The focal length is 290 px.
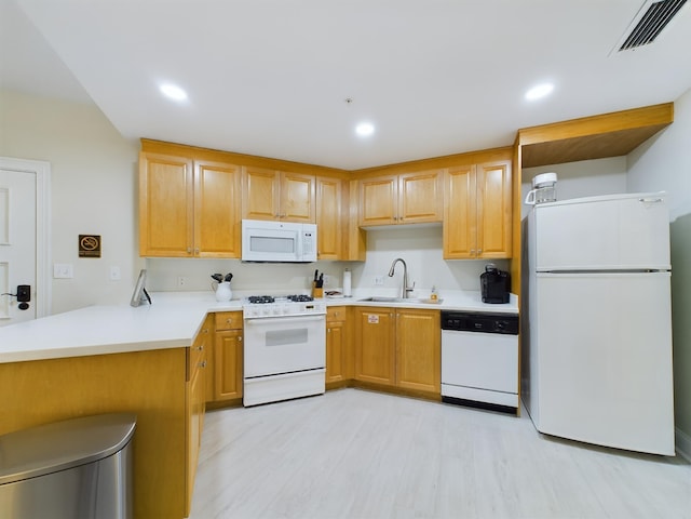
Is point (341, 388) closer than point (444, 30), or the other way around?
point (444, 30)

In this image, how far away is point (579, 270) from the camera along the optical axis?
2.04 m

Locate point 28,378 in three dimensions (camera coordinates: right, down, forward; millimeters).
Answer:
(-1240, 467, 1139)

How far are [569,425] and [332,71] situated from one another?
2.78m

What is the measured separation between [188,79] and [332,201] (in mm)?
1806

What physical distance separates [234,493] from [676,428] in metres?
2.90

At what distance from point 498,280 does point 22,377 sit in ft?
10.2

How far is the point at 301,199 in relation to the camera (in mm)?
3146

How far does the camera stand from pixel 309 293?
3.48 metres

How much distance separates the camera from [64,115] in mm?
2465

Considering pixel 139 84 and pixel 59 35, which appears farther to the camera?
pixel 139 84

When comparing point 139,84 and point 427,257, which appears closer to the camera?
point 139,84

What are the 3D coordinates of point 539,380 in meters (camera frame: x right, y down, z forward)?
(1.41, 0.88, 2.12)

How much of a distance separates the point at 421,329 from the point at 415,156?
1707mm

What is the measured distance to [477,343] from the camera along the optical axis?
8.26 feet

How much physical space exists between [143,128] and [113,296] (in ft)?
4.85

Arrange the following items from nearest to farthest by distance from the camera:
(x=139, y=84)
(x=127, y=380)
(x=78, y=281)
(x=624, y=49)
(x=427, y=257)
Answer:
(x=127, y=380)
(x=624, y=49)
(x=139, y=84)
(x=78, y=281)
(x=427, y=257)

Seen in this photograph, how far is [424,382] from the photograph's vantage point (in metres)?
2.71

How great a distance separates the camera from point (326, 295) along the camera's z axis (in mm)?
3447

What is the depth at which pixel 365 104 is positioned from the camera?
6.59ft

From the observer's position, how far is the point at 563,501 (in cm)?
152

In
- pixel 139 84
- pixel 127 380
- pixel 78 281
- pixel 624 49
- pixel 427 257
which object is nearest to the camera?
pixel 127 380

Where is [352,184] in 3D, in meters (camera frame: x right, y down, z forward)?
(0.08, -0.87, 3.39)
